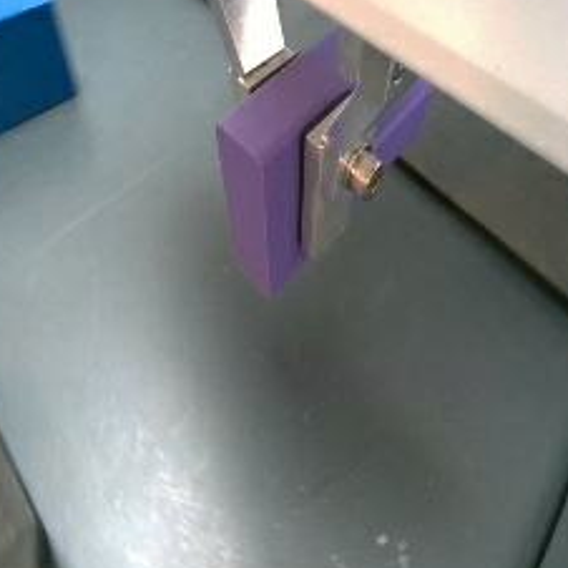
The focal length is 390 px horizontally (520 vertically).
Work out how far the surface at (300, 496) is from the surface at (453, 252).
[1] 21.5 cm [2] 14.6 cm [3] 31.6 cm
2
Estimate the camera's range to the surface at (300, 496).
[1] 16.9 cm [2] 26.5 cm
1
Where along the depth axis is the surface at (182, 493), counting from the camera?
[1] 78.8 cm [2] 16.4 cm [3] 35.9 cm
2
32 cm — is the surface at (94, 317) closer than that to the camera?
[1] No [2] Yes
2
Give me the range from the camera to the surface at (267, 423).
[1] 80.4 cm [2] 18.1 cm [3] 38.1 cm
2
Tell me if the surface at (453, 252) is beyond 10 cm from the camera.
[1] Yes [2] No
1
